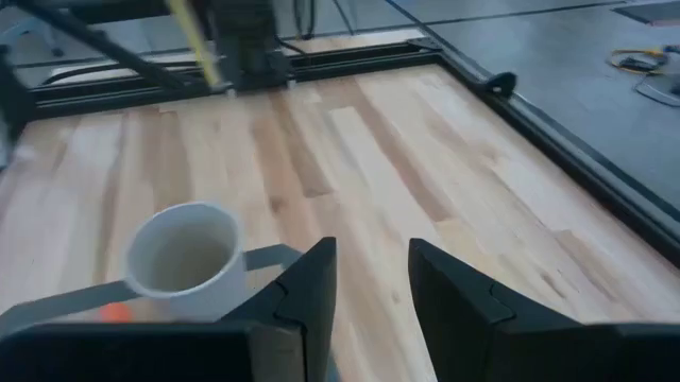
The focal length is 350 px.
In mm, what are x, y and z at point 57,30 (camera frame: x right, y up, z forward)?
(-388, 225, 467)

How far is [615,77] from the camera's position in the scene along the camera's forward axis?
9.407 ft

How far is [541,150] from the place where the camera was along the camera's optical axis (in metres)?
0.507

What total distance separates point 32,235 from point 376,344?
0.391 metres

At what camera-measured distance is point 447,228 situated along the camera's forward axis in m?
0.400

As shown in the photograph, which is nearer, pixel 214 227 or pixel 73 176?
pixel 214 227

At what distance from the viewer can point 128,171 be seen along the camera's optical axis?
456 mm

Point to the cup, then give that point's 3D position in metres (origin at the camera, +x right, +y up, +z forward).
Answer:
(182, 258), at (-0.134, -0.055, 0.290)

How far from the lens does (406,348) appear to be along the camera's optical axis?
0.301m

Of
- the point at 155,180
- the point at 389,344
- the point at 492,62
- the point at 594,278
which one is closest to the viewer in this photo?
the point at 389,344

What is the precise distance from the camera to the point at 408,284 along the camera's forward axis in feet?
1.136

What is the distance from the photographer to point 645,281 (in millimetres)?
353

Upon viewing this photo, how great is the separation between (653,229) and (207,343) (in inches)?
20.15

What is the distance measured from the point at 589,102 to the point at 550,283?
2.895 meters

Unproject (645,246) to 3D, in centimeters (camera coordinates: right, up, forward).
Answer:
(34.6, -6.0, 38.6)

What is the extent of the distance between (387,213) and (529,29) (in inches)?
161.27

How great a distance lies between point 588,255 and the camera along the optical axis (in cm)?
37.6
